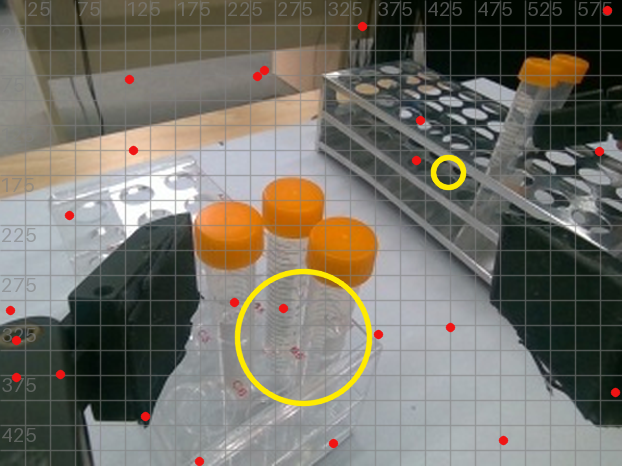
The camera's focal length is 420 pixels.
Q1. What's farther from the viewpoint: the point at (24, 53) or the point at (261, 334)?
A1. the point at (24, 53)

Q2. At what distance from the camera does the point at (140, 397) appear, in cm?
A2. 7.0 centimetres

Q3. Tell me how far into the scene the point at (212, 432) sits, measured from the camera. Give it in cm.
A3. 13.0 centimetres

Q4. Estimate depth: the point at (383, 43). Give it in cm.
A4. 144.6 centimetres

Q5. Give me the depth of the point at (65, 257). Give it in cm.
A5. 27.1 centimetres

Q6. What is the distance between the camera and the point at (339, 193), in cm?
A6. 35.1 centimetres

